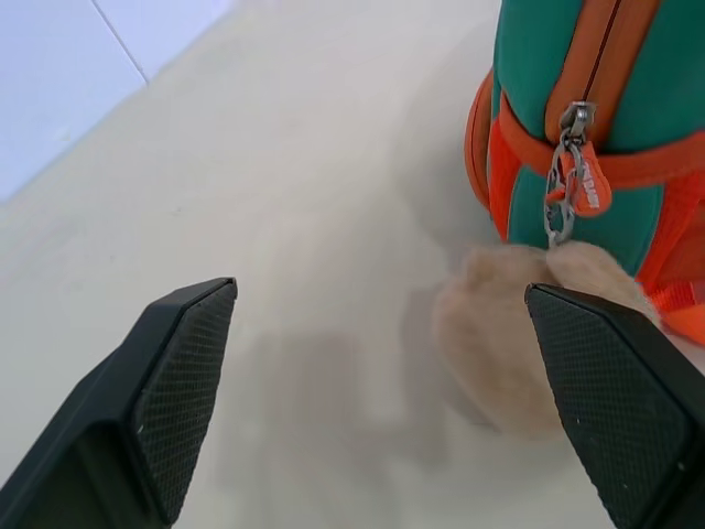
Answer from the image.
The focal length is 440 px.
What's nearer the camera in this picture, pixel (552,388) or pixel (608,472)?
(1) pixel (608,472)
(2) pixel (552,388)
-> 1
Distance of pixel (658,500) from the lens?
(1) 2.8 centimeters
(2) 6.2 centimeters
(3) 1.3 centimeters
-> 2
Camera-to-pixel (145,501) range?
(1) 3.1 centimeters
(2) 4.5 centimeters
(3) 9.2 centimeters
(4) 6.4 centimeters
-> 4
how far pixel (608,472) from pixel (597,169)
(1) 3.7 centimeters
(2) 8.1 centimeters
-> 2
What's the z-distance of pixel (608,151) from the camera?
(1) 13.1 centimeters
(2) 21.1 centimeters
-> 1
